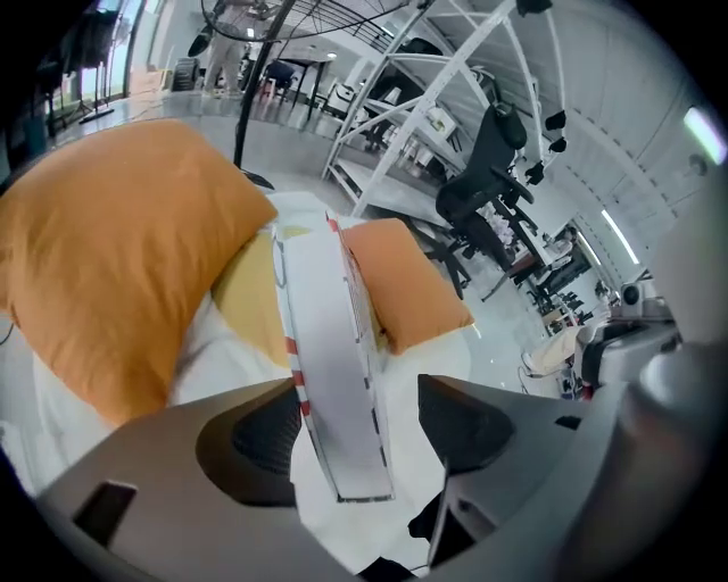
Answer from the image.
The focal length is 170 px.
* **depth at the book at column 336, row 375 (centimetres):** 7.4
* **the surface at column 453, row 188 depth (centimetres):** 81.3
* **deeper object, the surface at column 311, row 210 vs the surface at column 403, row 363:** surface at column 311, row 210
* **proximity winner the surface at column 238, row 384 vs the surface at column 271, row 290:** surface at column 238, row 384
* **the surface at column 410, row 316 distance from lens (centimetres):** 31.8
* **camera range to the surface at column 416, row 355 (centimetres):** 34.5
